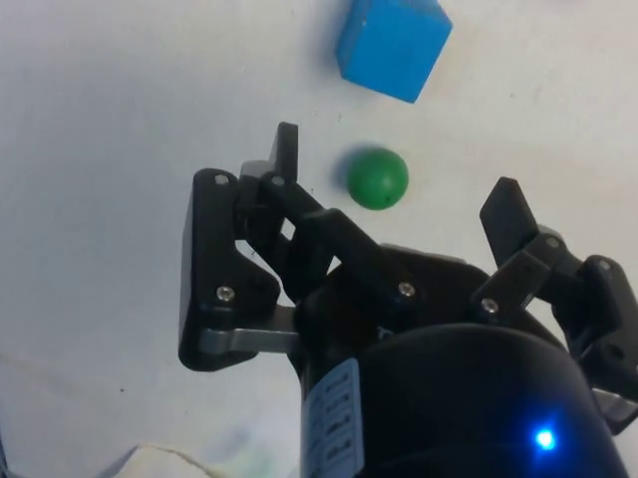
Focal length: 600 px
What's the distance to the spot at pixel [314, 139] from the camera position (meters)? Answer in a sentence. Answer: The spot at pixel [314, 139] has a depth from the camera of 0.433 meters.
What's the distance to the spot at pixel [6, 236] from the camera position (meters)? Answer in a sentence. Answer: The spot at pixel [6, 236] has a depth from the camera of 0.469 meters.
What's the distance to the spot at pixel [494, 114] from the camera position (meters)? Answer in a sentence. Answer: The spot at pixel [494, 114] has a depth from the camera of 0.429 meters.
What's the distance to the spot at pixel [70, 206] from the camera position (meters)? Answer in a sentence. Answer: The spot at pixel [70, 206] has a depth from the camera of 0.456 meters.
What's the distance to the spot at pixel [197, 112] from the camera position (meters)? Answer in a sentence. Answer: The spot at pixel [197, 112] has a depth from the camera of 0.415 meters.
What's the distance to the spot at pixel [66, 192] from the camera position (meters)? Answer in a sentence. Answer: The spot at pixel [66, 192] has a depth from the camera of 0.448 meters.
